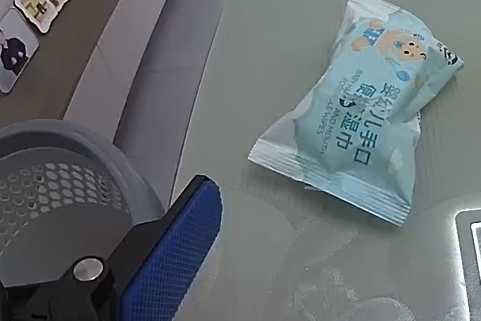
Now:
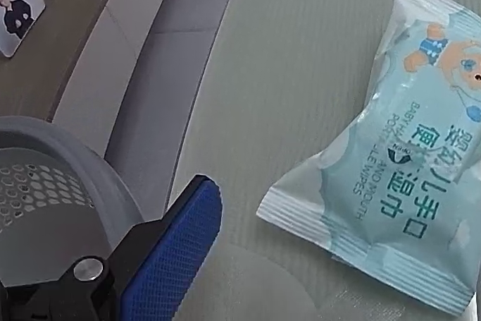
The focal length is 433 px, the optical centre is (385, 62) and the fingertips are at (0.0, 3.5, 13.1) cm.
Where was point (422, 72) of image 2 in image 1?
[364, 50]
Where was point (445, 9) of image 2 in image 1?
[385, 10]
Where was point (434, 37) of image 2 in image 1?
[374, 27]
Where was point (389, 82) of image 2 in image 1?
[340, 58]
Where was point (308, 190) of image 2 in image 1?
[285, 137]
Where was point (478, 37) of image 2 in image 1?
[409, 27]
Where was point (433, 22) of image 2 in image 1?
[374, 18]
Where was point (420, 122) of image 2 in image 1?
[362, 82]
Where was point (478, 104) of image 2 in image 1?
[405, 70]
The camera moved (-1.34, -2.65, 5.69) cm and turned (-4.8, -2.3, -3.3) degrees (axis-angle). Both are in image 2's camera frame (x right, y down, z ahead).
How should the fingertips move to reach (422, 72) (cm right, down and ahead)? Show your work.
Same point in image 1: (364, 50)
Lens distortion: small
With the camera's turn undone = (364, 50) rotated by (4.8, 2.3, 3.3) degrees = (383, 13)
Parallax in y = 13 − 72 = -59 px
Pixels from centre = 13 − 62 = -49 px
Depth = (focal length × move down − pixels from centre × move ahead) / parallax = (433 × (-2.65) − (-49) × 5.69) / (-59) = (-1147.45 − (-278.81)) / (-59) = -868.64 / (-59) = 14.7 cm
Right of the camera = (x − centre x) × depth / focal length = (422 − 385) × 14.7 / 433 = 1.3 cm
Down from the camera = (y − centre y) × depth / focal length = (72 − 62) × 14.7 / 433 = 0.3 cm
Offset = (right, down, depth) − fingertips = (1.3, 0.3, 14.7) − (0.0, 3.5, 13.1) = (1.3, -3.2, 1.6) cm
Between the fingers? no
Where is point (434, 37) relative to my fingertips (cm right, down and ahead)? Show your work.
Same point in image 1: (374, 27)
Lens distortion: small
With the camera's turn undone = (374, 27) rotated by (4.8, 2.3, 3.3) degrees = (394, -10)
Parallax in y = -10 − 37 = -47 px
Pixels from centre = -10 − 62 = -72 px
Depth = (focal length × move down − pixels from centre × move ahead) / parallax = (433 × (-2.65) − (-72) × 5.69) / (-47) = (-1147.45 − (-409.68)) / (-47) = -737.77 / (-47) = 15.7 cm
Right of the camera = (x − centre x) × depth / focal length = (434 − 385) × 15.7 / 433 = 1.8 cm
Down from the camera = (y − centre y) × depth / focal length = (37 − 62) × 15.7 / 433 = -0.9 cm
Offset = (right, down, depth) − fingertips = (1.8, -0.9, 15.7) − (0.0, 3.5, 13.1) = (1.8, -4.4, 2.6) cm
Between the fingers? no
